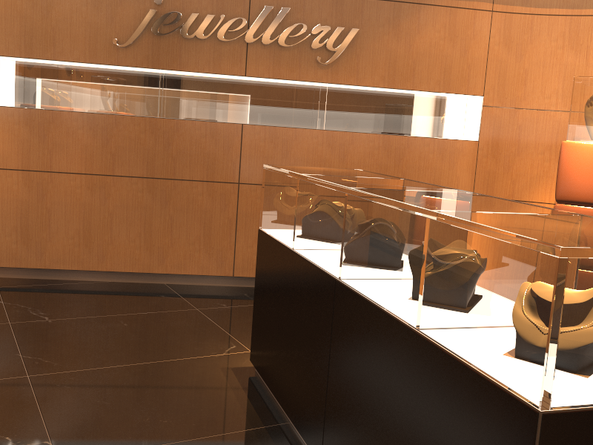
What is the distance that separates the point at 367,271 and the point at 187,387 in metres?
1.66

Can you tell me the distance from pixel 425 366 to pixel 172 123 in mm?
4105

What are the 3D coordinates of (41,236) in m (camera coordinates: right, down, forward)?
(-2.16, 0.12, 5.59)

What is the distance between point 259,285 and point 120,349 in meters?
1.05

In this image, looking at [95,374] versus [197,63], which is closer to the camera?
[95,374]

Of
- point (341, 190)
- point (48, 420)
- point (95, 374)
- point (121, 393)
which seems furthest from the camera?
point (95, 374)

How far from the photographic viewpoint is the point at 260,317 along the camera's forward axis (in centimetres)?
372

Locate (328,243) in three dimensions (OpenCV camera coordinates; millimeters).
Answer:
(135, 88, 2753)

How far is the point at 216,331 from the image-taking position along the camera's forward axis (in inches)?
182

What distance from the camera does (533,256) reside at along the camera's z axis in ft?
4.95

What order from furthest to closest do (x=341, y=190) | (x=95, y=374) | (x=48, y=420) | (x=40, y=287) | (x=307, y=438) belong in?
1. (x=40, y=287)
2. (x=95, y=374)
3. (x=48, y=420)
4. (x=307, y=438)
5. (x=341, y=190)

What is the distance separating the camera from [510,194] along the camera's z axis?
19.7ft

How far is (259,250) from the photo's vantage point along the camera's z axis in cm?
379

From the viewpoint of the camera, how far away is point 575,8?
570cm

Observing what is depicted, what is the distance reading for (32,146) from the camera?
5468 millimetres

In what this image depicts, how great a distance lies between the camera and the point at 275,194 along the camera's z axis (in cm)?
353

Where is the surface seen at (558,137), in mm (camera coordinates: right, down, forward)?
(2349, -761, 5860)

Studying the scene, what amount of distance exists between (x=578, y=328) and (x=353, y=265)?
1.11 metres

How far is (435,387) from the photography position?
190 centimetres

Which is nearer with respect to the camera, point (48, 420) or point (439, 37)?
point (48, 420)

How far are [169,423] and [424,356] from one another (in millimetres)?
1652

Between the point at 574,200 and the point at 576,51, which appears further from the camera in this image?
the point at 576,51

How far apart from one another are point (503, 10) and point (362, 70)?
138 centimetres
